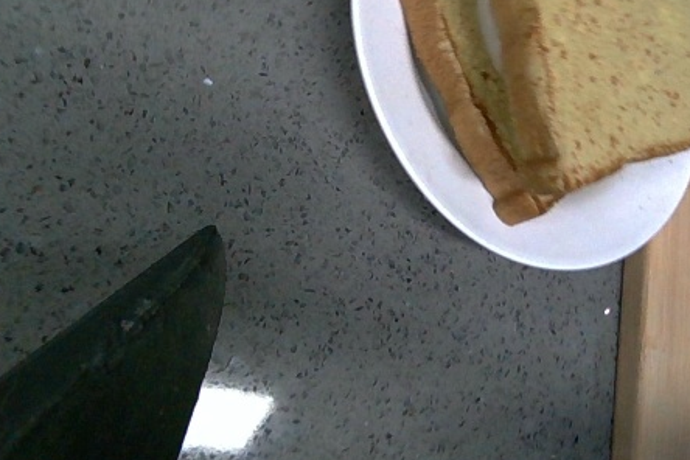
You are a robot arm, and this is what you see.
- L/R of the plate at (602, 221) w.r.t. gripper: right
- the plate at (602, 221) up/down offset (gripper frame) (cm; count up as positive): -10.2
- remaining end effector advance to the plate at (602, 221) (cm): 14.2
